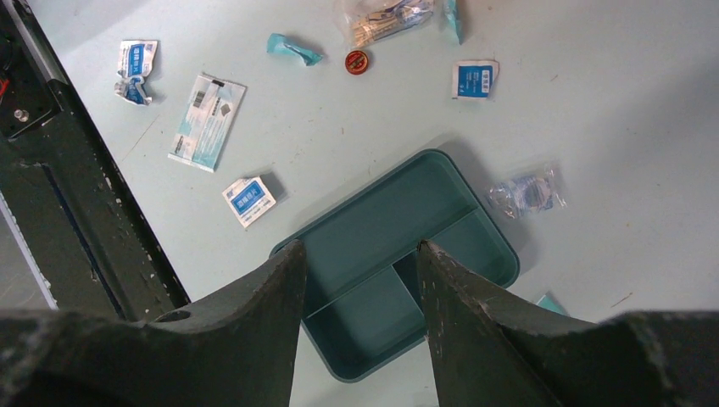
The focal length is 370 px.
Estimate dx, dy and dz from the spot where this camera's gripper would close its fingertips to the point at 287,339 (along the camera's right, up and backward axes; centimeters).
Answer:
(-2.2, -2.3, 4.0)

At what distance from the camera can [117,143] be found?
1.392 ft

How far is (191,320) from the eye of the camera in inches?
2.72

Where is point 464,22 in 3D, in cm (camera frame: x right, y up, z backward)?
(11.3, 20.2, -40.2)

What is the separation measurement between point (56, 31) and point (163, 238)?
293mm

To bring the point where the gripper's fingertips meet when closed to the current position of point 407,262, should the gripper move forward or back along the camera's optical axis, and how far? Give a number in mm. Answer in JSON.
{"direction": "forward", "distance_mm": 232}

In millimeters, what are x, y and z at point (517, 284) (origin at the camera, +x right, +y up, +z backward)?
(160, -82, -374)

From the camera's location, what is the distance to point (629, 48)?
15.15 inches

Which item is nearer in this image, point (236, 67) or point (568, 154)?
point (568, 154)

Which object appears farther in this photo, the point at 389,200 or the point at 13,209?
the point at 13,209

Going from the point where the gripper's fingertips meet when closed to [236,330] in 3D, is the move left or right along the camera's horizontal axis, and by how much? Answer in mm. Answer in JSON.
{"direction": "left", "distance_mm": 23}

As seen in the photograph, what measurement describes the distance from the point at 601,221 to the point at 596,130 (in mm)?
96

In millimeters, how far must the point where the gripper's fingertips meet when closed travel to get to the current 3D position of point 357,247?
241

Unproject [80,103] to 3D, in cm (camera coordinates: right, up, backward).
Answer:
(-34.7, 12.4, -44.4)

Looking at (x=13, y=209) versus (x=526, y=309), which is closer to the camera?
(x=526, y=309)

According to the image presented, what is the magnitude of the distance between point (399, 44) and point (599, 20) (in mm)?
216

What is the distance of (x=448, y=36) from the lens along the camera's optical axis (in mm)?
401

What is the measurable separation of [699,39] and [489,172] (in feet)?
0.848

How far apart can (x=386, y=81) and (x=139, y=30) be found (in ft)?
1.001

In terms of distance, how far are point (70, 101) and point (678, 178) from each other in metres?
0.688

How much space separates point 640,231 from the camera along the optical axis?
36.8 cm

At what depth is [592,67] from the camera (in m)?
0.386

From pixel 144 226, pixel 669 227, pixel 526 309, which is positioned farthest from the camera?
pixel 144 226

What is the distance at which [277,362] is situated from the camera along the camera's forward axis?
0.318 ft

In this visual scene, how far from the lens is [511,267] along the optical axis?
1.173 ft

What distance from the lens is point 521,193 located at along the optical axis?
36.2 cm

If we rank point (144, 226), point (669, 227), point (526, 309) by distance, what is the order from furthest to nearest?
point (144, 226) > point (669, 227) > point (526, 309)
